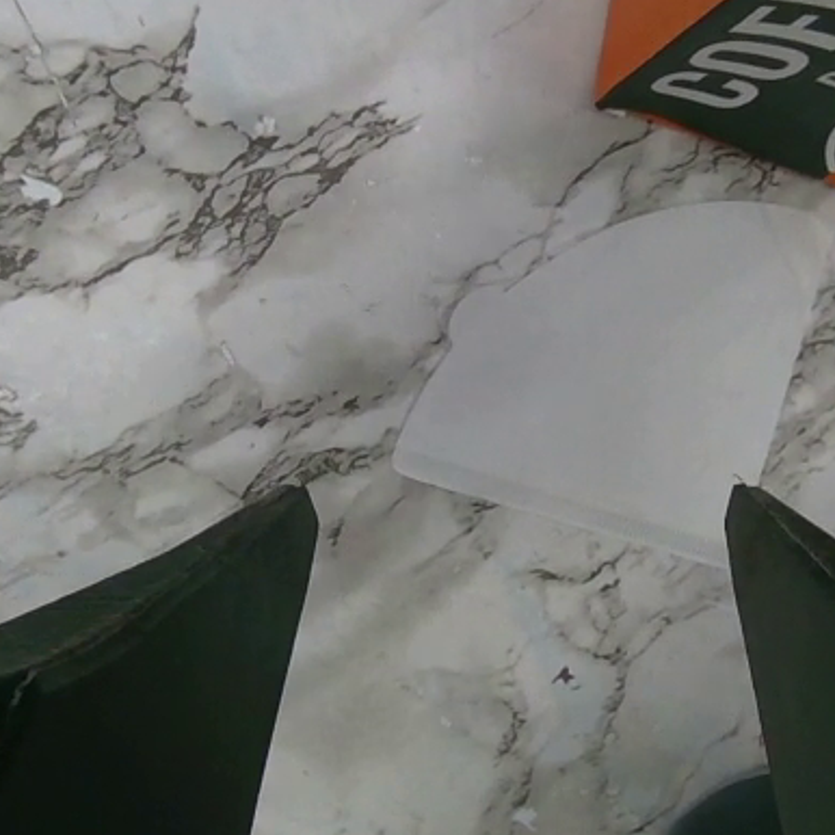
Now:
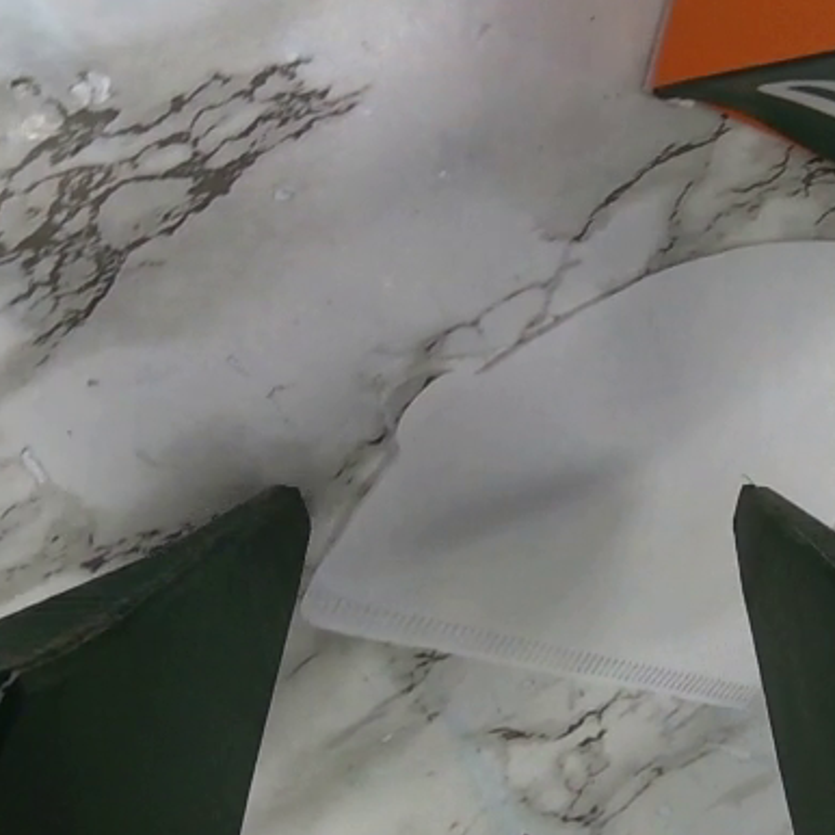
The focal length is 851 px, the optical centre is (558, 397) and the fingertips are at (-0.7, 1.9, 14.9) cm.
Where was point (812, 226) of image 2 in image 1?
[723, 192]
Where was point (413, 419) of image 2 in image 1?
[459, 327]
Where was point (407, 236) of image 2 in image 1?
[449, 206]
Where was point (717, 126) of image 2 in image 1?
[645, 128]
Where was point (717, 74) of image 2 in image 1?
[621, 81]
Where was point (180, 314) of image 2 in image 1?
[313, 257]
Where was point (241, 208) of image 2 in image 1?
[348, 191]
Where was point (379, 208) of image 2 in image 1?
[430, 189]
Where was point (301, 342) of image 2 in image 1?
[386, 275]
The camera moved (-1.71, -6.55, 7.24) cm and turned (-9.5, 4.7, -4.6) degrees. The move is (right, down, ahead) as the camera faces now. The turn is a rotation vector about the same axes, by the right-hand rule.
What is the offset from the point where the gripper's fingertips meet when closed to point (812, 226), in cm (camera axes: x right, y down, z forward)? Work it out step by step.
In image 1: (723, 192)
Lens distortion: small
Corrected for the turn = (723, 192) rotated by (9.5, -4.7, 4.6) degrees = (681, 51)
Parallax in y = 51 − 226 = -175 px
Pixels from centre = 51 − 397 = -346 px
Depth = (focal length × move down − pixels from centre × move ahead) ÷ parallax = (851 × (-6.55) − (-346) × 7.24) ÷ (-175) = (-5574.05 − (-2505.04)) ÷ (-175) = -3069.01 ÷ (-175) = 17.5 cm
Right of the camera = (x − centre x) × depth ÷ focal length = (812 − 558) × 17.5 ÷ 851 = 5.2 cm
Down from the camera = (y − centre y) × depth ÷ focal length = (226 − 397) × 17.5 ÷ 851 = -3.5 cm
Offset = (right, down, depth) − fingertips = (5.2, -3.5, 17.5) − (-0.7, 1.9, 14.9) = (5.9, -5.4, 2.6) cm
Would closing now pinch that exact spot? no
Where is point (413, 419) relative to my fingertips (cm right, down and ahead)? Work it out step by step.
In image 1: (459, 327)
Lens distortion: small
Corrected for the turn = (459, 327) rotated by (9.5, -4.7, 4.6) degrees = (395, 169)
Parallax in y = 169 − 419 = -250 px
Pixels from centre = 169 − 397 = -228 px
Depth = (focal length × move down − pixels from centre × move ahead) ÷ parallax = (851 × (-6.55) − (-228) × 7.24) ÷ (-250) = (-5574.05 − (-1650.72)) ÷ (-250) = -3923.33 ÷ (-250) = 15.7 cm
Right of the camera = (x − centre x) × depth ÷ focal length = (413 − 558) × 15.7 ÷ 851 = -2.7 cm
Down from the camera = (y − centre y) × depth ÷ focal length = (419 − 397) × 15.7 ÷ 851 = 0.4 cm
Offset = (right, down, depth) − fingertips = (-2.7, 0.4, 15.7) − (-0.7, 1.9, 14.9) = (-2.0, -1.5, 0.8) cm
Would closing now pinch that exact spot? no
